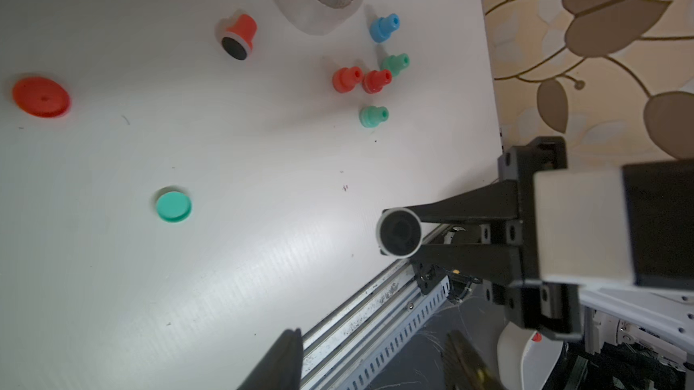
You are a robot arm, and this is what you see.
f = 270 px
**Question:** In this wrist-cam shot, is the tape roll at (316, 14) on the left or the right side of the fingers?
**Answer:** left

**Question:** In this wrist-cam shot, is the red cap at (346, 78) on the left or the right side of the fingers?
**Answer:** left

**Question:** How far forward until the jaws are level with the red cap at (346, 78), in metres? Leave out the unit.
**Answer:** 0.280

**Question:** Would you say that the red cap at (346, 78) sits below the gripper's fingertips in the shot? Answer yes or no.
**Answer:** No.

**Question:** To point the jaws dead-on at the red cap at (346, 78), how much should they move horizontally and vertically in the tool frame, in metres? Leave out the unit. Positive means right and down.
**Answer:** -0.032, -0.057

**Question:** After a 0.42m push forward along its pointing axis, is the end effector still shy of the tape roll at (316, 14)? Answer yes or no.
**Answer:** No.

